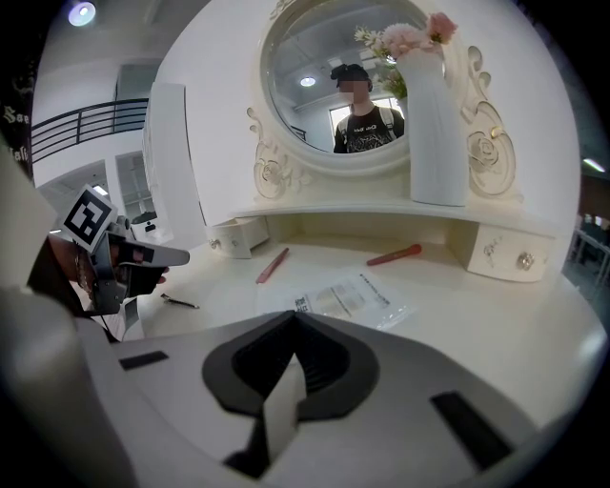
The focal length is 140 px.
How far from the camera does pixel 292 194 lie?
393 millimetres

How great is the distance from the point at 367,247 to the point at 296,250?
0.14 m

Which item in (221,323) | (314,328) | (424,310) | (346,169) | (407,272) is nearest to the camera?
(314,328)

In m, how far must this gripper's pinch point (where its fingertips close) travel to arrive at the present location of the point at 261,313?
0.06

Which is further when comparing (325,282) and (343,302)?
(325,282)

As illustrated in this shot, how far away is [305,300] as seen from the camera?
16.1cm

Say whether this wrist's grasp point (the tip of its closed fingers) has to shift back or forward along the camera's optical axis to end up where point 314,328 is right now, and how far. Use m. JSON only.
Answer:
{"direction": "back", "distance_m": 0.024}

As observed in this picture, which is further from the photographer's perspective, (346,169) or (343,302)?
(346,169)

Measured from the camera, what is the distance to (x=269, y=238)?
0.35 meters

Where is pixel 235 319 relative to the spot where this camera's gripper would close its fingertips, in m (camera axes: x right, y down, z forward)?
(-0.066, 0.033, 0.037)

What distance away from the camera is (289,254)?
11.46 inches

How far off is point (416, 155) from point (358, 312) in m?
0.23

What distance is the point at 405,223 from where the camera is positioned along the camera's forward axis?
0.25 metres

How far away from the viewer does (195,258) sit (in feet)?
1.12

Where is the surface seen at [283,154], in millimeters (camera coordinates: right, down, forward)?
(-48, -244, 356)

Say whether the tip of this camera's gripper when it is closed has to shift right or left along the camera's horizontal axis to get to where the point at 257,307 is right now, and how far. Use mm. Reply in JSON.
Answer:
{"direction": "left", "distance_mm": 44}

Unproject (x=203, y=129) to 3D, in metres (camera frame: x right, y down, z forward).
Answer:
(-0.507, -0.598, 0.544)

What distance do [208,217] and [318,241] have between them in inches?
33.79

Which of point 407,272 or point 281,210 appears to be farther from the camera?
point 281,210

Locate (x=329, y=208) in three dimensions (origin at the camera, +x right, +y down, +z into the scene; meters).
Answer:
(0.047, -0.059, 0.231)

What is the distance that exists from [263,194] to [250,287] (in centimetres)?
33.4

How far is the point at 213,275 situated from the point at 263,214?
0.521 feet

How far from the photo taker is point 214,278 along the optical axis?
0.764ft

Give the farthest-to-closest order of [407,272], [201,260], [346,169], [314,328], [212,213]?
1. [212,213]
2. [201,260]
3. [346,169]
4. [407,272]
5. [314,328]

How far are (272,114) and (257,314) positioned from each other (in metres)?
0.46

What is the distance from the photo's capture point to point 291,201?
403mm

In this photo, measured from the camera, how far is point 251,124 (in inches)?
14.21
